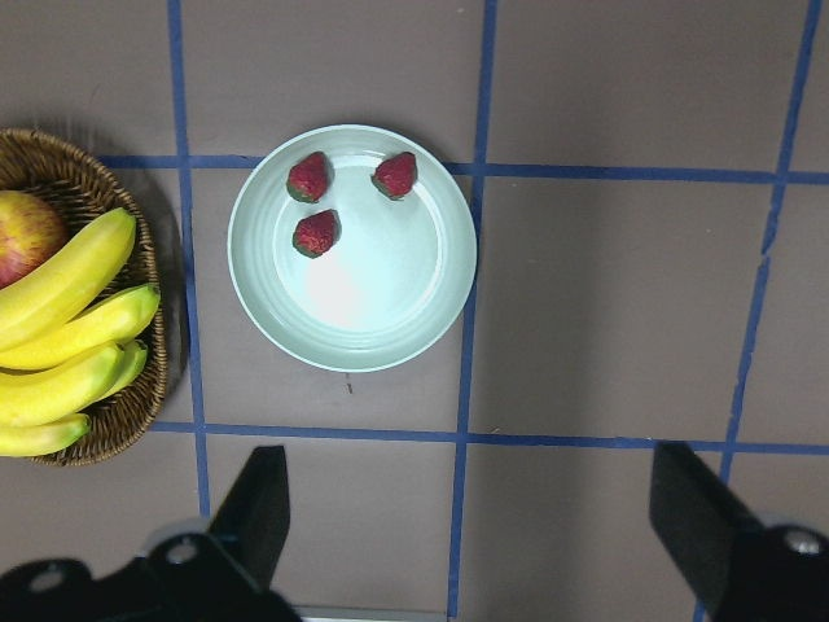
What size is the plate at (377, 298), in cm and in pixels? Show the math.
Real size ≈ 19.5 cm
Opposite edges: (228, 248), (477, 248)
Apparent size = 477 - 228 = 249 px
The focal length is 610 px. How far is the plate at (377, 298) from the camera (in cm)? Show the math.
Distance = focal length × real size / apparent size = 610 × 19.5 / 249 = 47.8 cm
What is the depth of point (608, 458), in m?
0.540
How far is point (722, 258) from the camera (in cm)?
49.1
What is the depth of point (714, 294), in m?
0.499
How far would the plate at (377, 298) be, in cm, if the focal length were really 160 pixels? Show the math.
Distance = focal length × real size / apparent size = 160 × 19.5 / 249 = 12.5 cm
